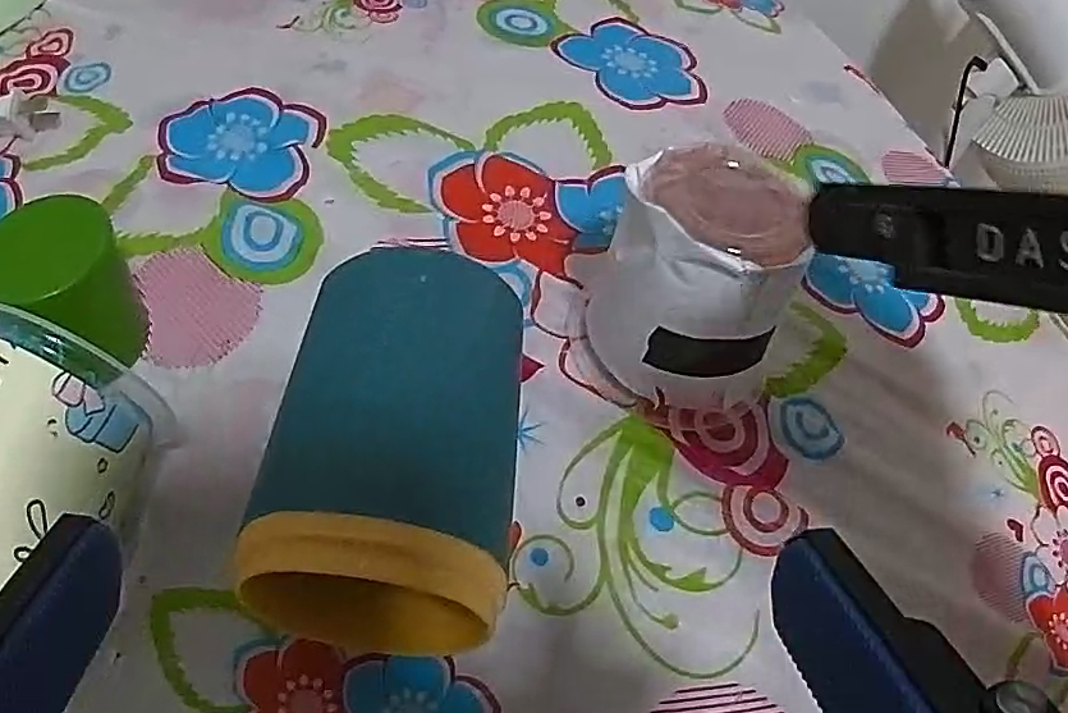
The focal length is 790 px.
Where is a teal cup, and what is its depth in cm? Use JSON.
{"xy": [390, 429], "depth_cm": 18.5}
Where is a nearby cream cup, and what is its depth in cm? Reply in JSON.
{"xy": [7, 455], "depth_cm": 16.1}
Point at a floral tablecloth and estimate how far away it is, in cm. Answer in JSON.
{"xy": [384, 71], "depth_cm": 38.5}
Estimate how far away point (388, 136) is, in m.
0.349
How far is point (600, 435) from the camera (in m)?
0.254
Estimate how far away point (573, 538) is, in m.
0.228
